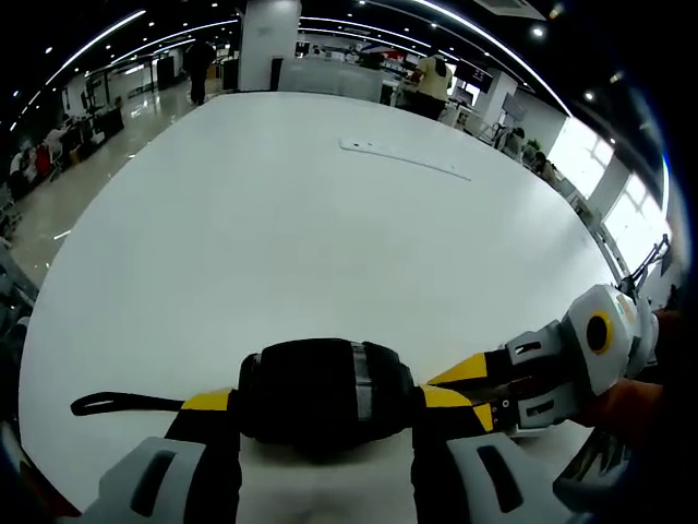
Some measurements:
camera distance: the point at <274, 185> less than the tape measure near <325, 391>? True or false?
false
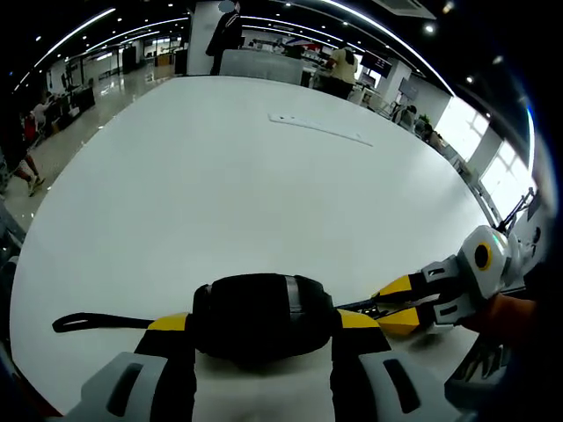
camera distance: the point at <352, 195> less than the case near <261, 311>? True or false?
false
